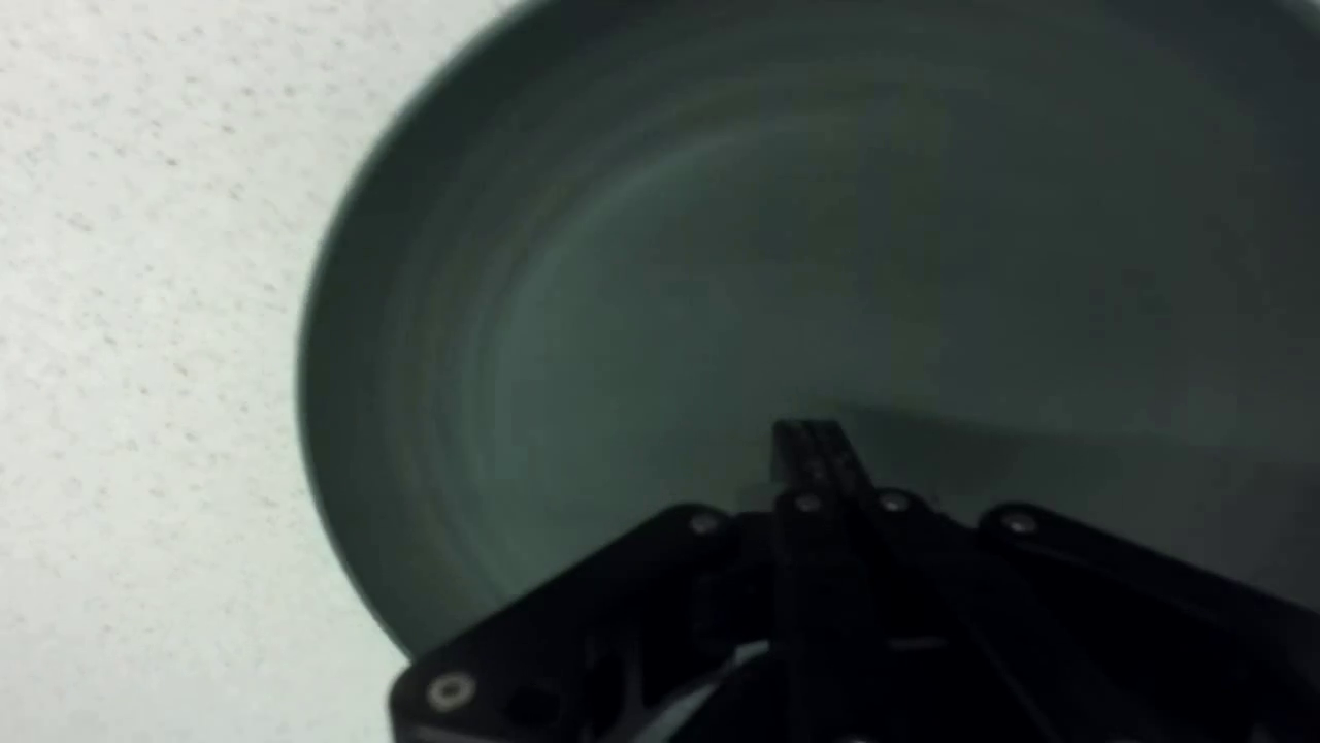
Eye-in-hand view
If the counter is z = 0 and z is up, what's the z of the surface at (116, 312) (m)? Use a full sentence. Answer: Relative to the counter, the height of the surface at (116, 312) is 0.00 meters.
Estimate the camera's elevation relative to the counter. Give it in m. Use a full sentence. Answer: The lens's height over the counter is 0.18 meters.
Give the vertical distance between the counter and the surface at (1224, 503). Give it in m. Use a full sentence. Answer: Measured up from the counter, the surface at (1224, 503) is at 0.02 meters.
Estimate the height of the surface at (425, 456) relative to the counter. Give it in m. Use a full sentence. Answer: Measured up from the counter, the surface at (425, 456) is at 0.02 meters.
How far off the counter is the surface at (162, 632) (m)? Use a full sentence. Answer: The surface at (162, 632) is 0.00 meters above the counter.
